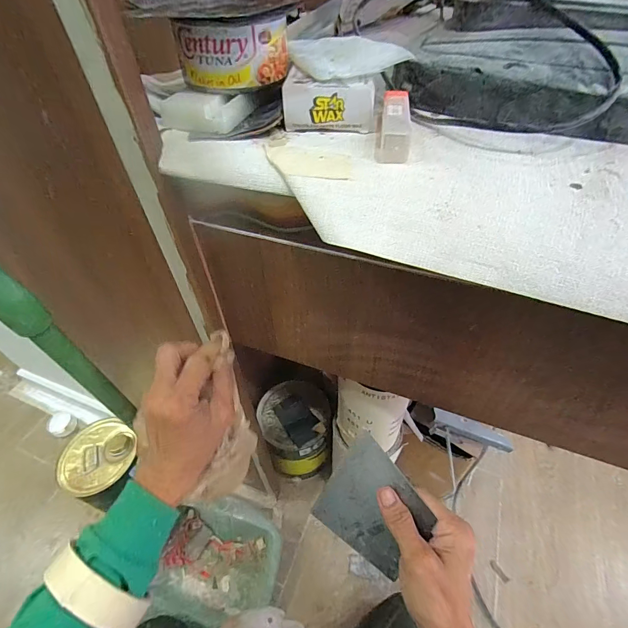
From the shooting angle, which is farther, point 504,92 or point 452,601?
point 452,601

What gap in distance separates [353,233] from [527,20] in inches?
8.27

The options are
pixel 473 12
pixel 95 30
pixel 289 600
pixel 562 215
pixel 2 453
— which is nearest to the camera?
pixel 562 215

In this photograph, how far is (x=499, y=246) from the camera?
7.35 inches

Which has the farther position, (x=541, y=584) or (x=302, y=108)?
(x=541, y=584)

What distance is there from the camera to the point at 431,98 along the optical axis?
0.890 ft

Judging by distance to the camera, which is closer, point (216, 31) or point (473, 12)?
point (216, 31)

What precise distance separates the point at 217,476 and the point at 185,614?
0.539m

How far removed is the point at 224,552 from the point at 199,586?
0.072 metres

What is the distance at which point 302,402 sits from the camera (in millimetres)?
787

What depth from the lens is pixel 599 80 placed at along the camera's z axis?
218mm

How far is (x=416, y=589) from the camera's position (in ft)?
0.912

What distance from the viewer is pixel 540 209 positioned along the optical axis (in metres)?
0.184

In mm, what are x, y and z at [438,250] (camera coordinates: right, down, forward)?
(69, -35, 196)

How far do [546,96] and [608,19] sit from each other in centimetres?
6.8

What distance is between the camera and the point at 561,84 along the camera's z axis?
0.736ft

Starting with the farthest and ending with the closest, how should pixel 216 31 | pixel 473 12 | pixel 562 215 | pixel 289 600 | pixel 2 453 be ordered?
pixel 2 453, pixel 289 600, pixel 473 12, pixel 216 31, pixel 562 215

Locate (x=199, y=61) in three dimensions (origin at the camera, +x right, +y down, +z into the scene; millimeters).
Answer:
(-79, -176, 247)

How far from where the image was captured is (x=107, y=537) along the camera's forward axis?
0.287 m

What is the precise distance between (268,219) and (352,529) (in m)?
0.300

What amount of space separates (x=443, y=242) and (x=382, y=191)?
0.151ft

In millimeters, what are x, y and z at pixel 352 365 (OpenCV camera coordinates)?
(41, 54, 369)

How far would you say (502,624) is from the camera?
69.0 centimetres
